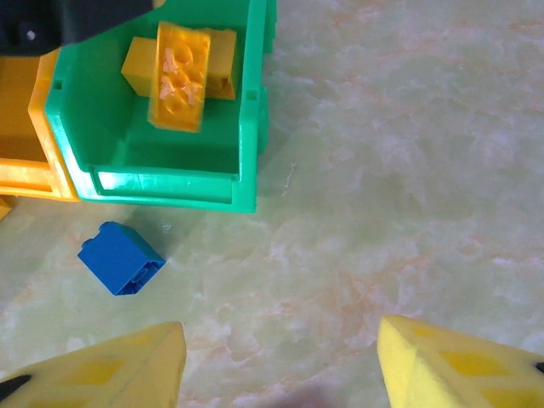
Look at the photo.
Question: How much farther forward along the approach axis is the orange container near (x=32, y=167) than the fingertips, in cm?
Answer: The axial distance from the jaws to the orange container near (x=32, y=167) is 13.6cm.

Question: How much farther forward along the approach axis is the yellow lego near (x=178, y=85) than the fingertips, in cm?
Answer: The axial distance from the jaws to the yellow lego near (x=178, y=85) is 16.6cm.

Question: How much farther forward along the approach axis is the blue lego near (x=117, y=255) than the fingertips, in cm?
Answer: The axial distance from the jaws to the blue lego near (x=117, y=255) is 11.1cm.

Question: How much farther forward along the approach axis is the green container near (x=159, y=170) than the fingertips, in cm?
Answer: The axial distance from the jaws to the green container near (x=159, y=170) is 13.2cm.

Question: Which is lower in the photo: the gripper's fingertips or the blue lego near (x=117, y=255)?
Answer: In the photo, the gripper's fingertips appear lower than the blue lego near (x=117, y=255).

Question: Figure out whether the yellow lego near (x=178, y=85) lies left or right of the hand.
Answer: To bring the tool in line with the yellow lego near (x=178, y=85), nudge it left.

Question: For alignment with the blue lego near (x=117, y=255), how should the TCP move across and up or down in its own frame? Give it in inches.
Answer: In gripper coordinates, pointing the fingers straight at the blue lego near (x=117, y=255) calls for a shift of 4.1in left and 1.9in down.

